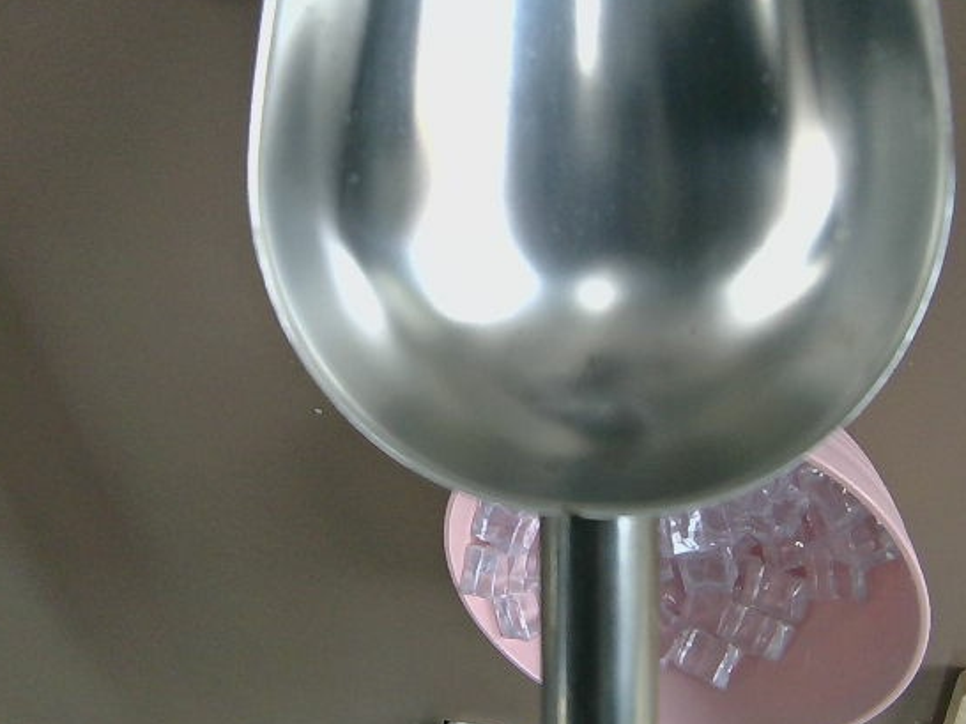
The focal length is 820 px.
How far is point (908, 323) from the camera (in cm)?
13.8
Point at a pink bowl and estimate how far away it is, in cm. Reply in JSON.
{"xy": [855, 654], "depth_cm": 35.7}
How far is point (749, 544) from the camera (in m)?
0.386
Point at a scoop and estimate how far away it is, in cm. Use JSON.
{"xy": [602, 190], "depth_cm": 14.7}
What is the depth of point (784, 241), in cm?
14.5
